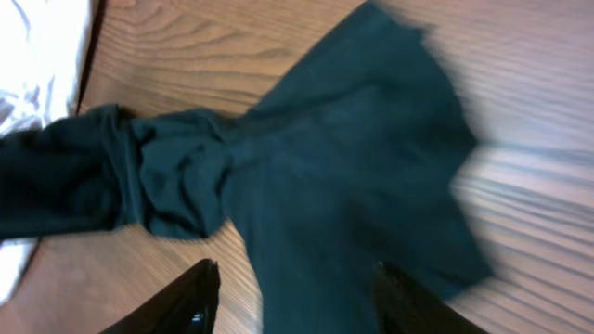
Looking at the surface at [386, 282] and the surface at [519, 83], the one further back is the surface at [519, 83].
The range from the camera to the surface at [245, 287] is 23cm.
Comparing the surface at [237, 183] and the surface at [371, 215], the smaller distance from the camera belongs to the surface at [371, 215].
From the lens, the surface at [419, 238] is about 18cm away.
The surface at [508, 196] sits 16cm from the camera.
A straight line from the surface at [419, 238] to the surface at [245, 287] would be 13cm long.
